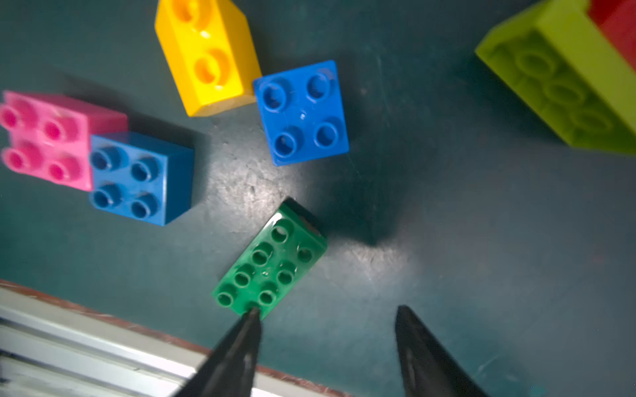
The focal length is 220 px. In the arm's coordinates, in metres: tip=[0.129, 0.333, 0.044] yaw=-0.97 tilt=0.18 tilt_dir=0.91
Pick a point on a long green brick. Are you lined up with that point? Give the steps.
Long green brick: pixel (270, 266)
Going straight down, the gripper lands at: (326, 272)
Gap right in the image ≈ -0.027 m
Gap up in the image ≈ 0.011 m
Image right, in the arm's axes = (cos(yaw), sin(yaw)) = (cos(-0.97), sin(-0.97)) = (0.565, -0.825)
Image up, in the arm's axes = (-sin(yaw), cos(yaw)) = (0.825, 0.565)
Move = gap right × image right + gap up × image up = -0.027 × (0.565, -0.825) + 0.011 × (0.825, 0.565) = (-0.006, 0.028) m
Goal = tip + move = (0.129, 0.333) + (-0.006, 0.028) = (0.123, 0.361) m
Distance to move = √((-0.006)² + 0.028²) = 0.029 m
Lined up (within 0.02 m)? 0.029 ≥ 0.02, so no
